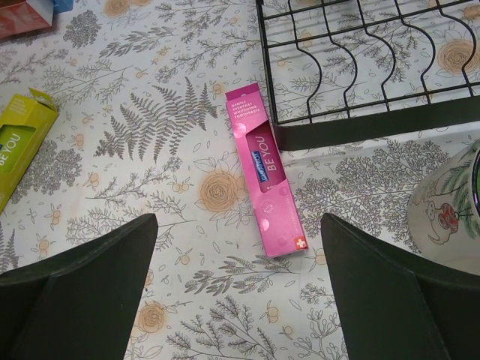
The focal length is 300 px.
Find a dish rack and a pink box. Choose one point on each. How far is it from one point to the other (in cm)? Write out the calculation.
Dish rack: at (331, 99), depth ≈ 30.9 cm
Pink box: at (282, 234), depth ≈ 25.2 cm
Gap in the image plane ≈ 14.5 cm
Depth gap = 30.9 - 25.2 = 5.7 cm
Distance = sqrt(gap in the image plane^2 + depth gap^2) = sqrt(14.5^2 + 5.7^2) = 15.6 cm
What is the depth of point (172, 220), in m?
0.31
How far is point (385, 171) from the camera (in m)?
0.28
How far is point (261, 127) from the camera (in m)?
0.29
